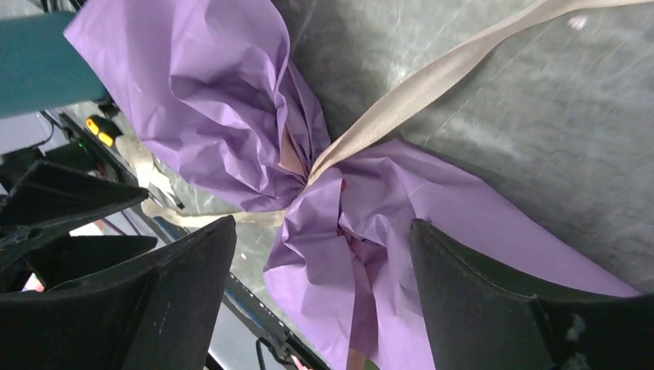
### Is the purple paper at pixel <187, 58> beyond where the jaws end up after a 4 cm advance along their pointing direction? Return a boolean.
true

### Is the cream ribbon at pixel <426, 86> positioned less than 20 cm from the arm's fingertips? Return a boolean.
true

### In this wrist-cam shot, is the purple paper right of the fingers? Return a boolean.
false

